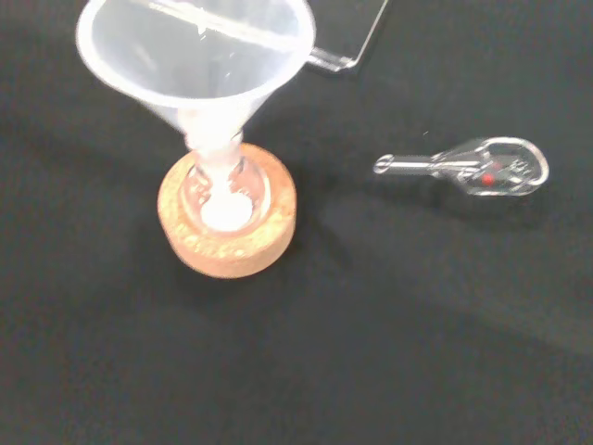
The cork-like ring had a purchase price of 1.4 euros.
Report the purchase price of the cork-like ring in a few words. 1.4 euros
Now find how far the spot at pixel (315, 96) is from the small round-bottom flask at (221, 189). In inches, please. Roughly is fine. 5 inches.
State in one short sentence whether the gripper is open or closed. No gripper fingers can be made out in the photo, so it isn't possible to tell.
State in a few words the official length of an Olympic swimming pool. 50 metres
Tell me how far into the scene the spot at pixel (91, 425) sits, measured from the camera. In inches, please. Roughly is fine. 12 inches.
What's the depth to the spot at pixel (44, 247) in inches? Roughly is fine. 13 inches.
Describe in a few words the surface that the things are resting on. A plain, dark, nearly black surface
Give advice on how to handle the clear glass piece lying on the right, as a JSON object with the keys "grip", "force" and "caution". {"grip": "hold it gently around the rounded bulb", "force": "low", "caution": "avoid bending or knocking the thin stem, as the glass can break"}
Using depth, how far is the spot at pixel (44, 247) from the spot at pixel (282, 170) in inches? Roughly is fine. 6 inches.
